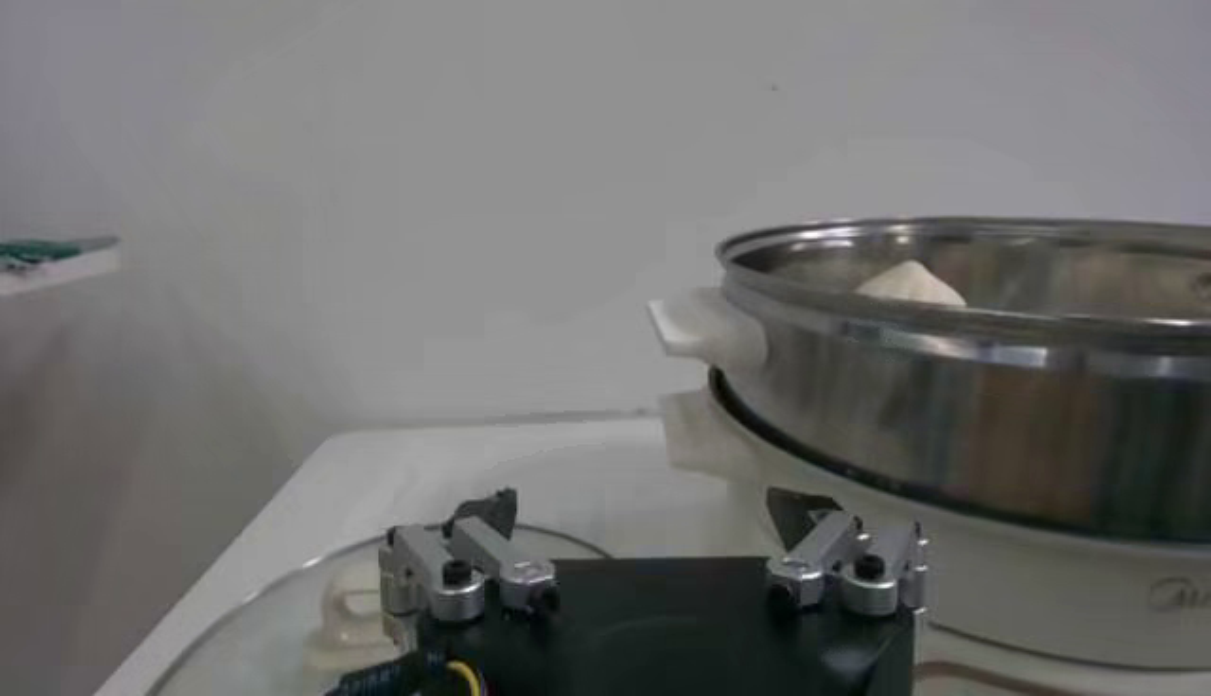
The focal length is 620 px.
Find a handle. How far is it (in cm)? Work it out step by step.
Pixel: (708, 331)
Edge pixels: (664, 346), (755, 319)
Size in pixels = √((755 - 664)² + (346 - 319)²) = 95 px
Physical size ≈ 4.2 cm
Depth = focal length · physical size / size in pixels = 620 · 4.2 / 95 = 27.4 cm
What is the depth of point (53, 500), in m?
0.678
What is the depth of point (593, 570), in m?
0.172
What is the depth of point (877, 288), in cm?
39.4
